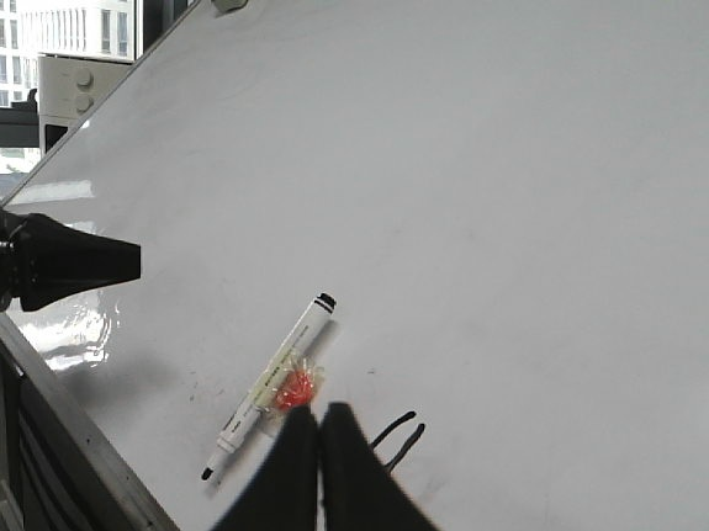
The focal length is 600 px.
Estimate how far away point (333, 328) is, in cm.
40.8
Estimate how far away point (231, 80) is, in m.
0.73
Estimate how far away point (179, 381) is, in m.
0.46
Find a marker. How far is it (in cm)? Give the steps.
Position in the image: (316, 317)
Opposite edges: (202, 479), (330, 296)
Size in pixels = √((330 − 202)² + (479 − 296)²) = 223 px
Actual size ≈ 14.2 cm
Depth = focal length × actual size / size in pixels = 600 × 14.2 / 223 = 38.2 cm
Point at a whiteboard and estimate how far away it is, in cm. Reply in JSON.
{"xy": [480, 171], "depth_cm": 41.9}
